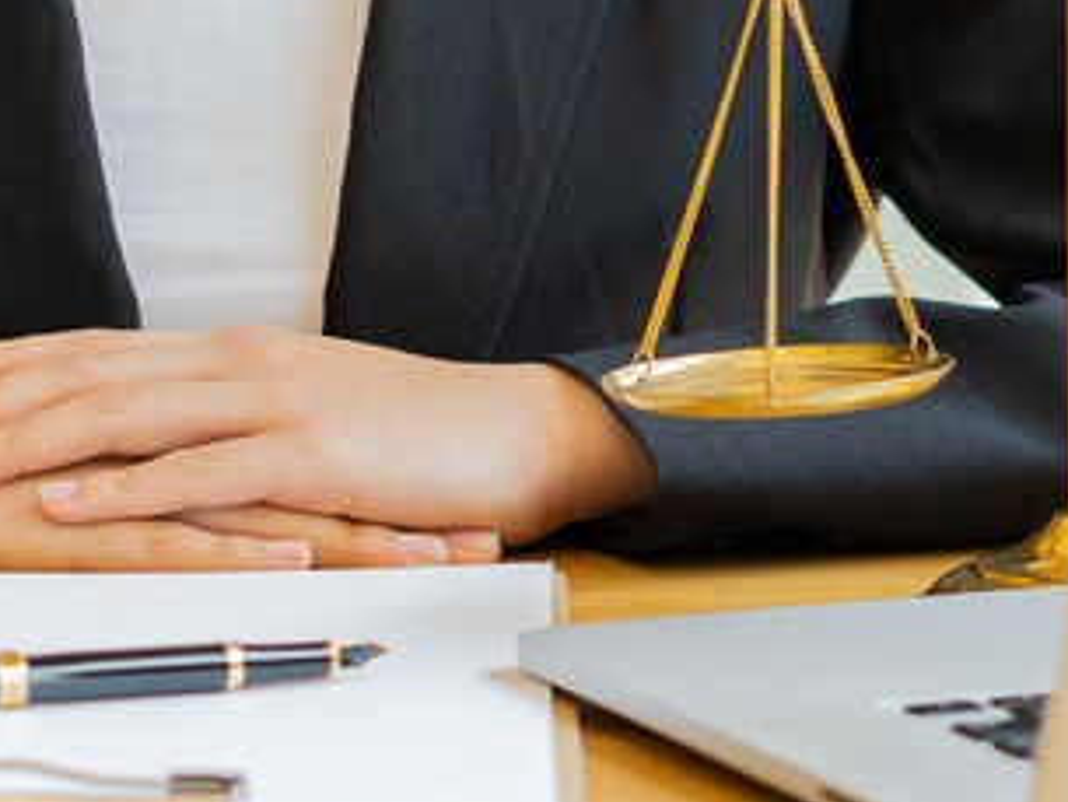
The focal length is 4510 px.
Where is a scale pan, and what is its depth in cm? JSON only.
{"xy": [779, 379], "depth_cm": 112.4}
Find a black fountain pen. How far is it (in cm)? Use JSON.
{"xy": [47, 677], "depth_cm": 97.6}
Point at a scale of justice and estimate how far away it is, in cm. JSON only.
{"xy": [912, 355], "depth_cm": 116.5}
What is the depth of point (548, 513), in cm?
122.9
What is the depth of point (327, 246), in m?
1.538
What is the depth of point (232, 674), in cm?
98.6
